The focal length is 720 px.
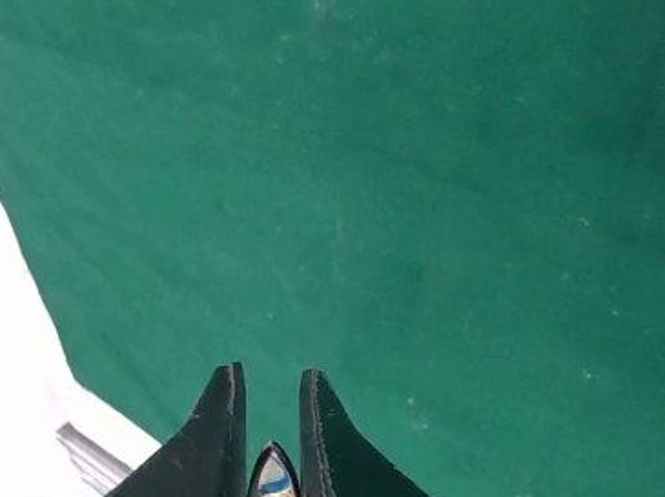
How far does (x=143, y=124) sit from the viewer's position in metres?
0.294

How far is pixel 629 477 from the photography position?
0.217 m

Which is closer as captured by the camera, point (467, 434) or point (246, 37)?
point (246, 37)

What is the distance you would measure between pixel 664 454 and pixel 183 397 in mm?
293

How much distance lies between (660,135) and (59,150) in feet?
0.951

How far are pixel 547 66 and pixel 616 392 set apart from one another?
0.094 metres

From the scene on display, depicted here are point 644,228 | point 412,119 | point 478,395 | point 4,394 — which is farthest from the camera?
point 4,394

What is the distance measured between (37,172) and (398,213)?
25.1 cm

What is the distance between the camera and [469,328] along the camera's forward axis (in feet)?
0.753

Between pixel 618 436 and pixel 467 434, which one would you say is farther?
pixel 467 434

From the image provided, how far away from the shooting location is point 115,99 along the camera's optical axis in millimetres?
298

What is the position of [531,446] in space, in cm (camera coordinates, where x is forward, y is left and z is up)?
(23.9, -6.6, -6.6)

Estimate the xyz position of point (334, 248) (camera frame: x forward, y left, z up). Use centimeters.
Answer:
(25.3, 0.0, 0.0)

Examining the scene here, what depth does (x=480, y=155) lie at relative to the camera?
0.192 meters

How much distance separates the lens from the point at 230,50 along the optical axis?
0.769 ft

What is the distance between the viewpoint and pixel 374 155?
8.55 inches

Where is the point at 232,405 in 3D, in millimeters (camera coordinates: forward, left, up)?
(120, 17, -27)

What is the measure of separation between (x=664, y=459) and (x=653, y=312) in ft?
0.168

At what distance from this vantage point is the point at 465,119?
0.620 ft

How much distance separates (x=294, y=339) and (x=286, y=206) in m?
0.071

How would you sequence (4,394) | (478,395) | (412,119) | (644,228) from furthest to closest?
(4,394)
(478,395)
(412,119)
(644,228)

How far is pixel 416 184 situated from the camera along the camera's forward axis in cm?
21.2

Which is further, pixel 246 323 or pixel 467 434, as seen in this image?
pixel 246 323
